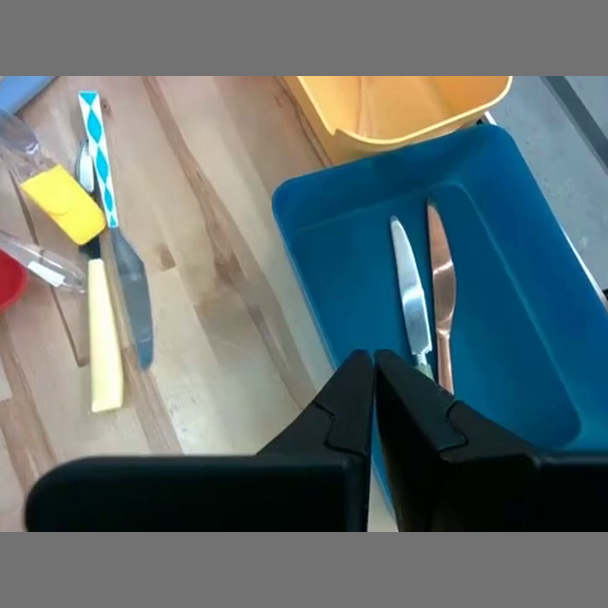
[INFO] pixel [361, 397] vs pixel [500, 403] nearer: pixel [361, 397]
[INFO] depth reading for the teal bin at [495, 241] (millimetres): 334
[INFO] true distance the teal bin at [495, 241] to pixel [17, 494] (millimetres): 389
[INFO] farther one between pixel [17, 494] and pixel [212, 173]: pixel [212, 173]
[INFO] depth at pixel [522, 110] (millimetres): 1411
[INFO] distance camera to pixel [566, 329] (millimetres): 294
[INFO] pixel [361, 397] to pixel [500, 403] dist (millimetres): 274
